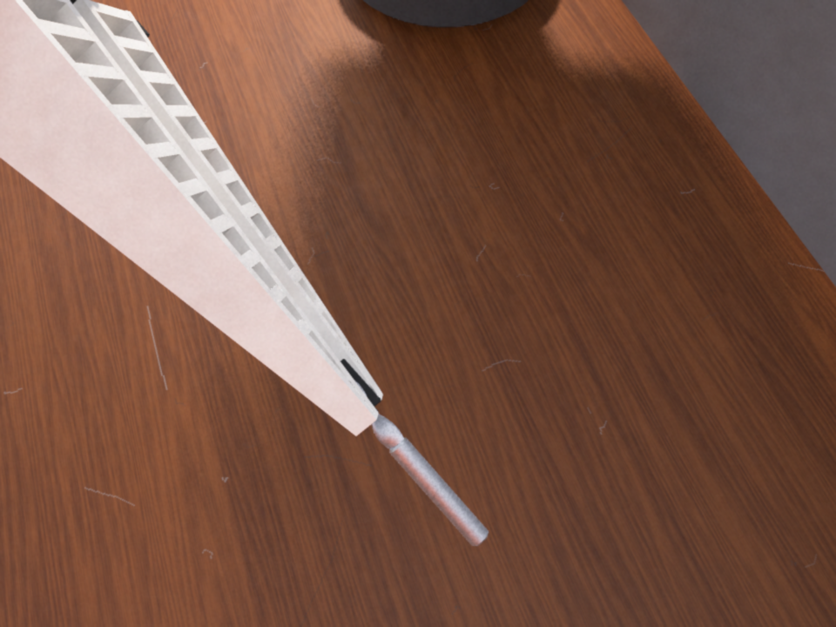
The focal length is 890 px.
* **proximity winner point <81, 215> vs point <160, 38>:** point <81, 215>
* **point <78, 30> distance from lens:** 0.187 metres
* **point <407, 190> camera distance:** 0.497 metres
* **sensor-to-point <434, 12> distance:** 0.557 metres
